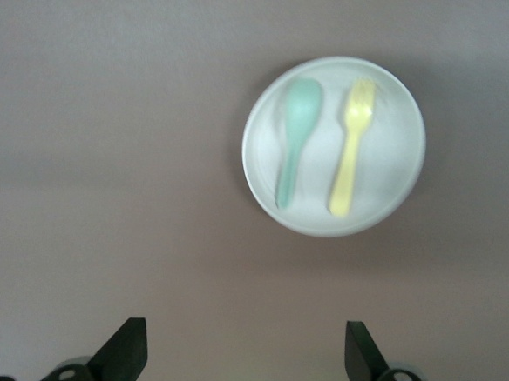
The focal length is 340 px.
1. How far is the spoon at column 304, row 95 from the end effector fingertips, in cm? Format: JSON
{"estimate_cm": 26.7}
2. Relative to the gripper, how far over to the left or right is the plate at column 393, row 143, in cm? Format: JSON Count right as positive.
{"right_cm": 15.4}
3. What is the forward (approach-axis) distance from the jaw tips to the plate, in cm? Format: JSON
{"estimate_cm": 23.3}
